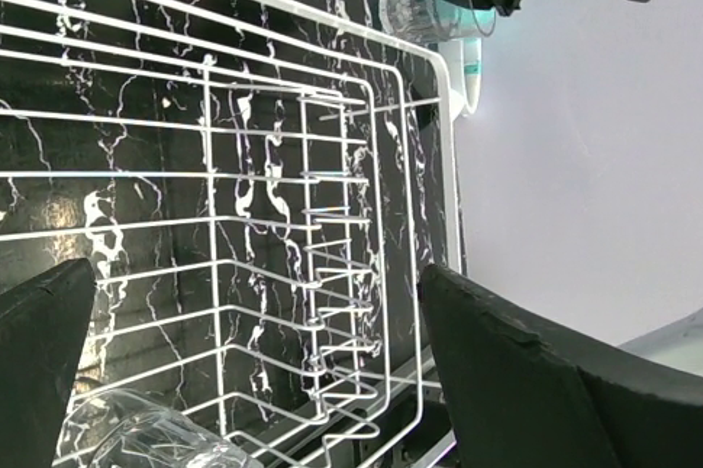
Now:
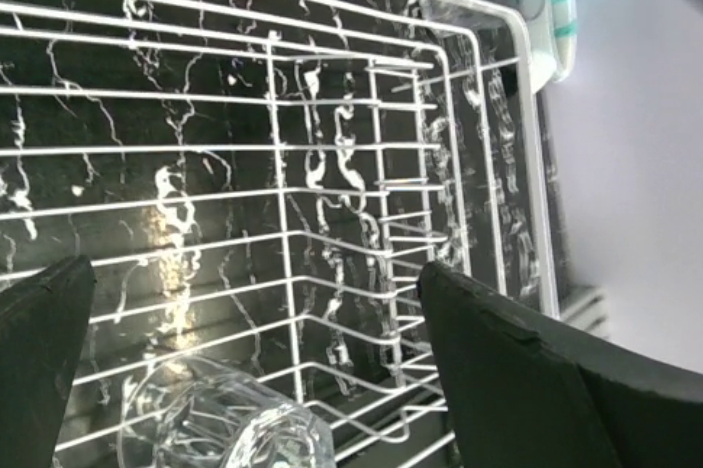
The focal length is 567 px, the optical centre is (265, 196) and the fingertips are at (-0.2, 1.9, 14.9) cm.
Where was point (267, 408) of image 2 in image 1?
[200, 449]
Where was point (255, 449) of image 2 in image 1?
out of view
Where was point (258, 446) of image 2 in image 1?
out of view
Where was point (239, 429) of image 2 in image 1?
out of view
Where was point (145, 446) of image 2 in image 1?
out of view
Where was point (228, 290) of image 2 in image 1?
[154, 321]
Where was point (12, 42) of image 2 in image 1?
out of view
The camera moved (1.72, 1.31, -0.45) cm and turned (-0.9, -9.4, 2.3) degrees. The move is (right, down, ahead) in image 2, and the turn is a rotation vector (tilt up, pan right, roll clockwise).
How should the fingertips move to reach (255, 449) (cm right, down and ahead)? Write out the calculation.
Same point in image 1: out of view, so can't triangulate
Depth ≈ 25.3 cm
Right of the camera = (x - centre x) · depth / focal length = (255 - 265) · 25.3 / 567 = -0.4 cm
Down from the camera = (y - centre y) · depth / focal length = (449 - 196) · 25.3 / 567 = 11.3 cm
From the fingertips = (right, down, depth) - fingertips = (-0.4, 11.3, 25.3) - (-0.2, 1.9, 14.9) = (-0.2, 9.4, 10.4) cm
Would the fingertips close on that exact spot? no
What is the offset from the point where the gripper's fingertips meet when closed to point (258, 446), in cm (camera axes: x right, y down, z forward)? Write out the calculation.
Same point in image 1: out of view, so can't triangulate
Depth ≈ 25.3 cm
Right of the camera = (x - centre x) · depth / focal length = (258 - 265) · 25.3 / 567 = -0.3 cm
Down from the camera = (y - centre y) · depth / focal length = (446 - 196) · 25.3 / 567 = 11.2 cm
From the fingertips = (right, down, depth) - fingertips = (-0.3, 11.2, 25.3) - (-0.2, 1.9, 14.9) = (-0.1, 9.3, 10.4) cm
Would the fingertips close on that exact spot? no
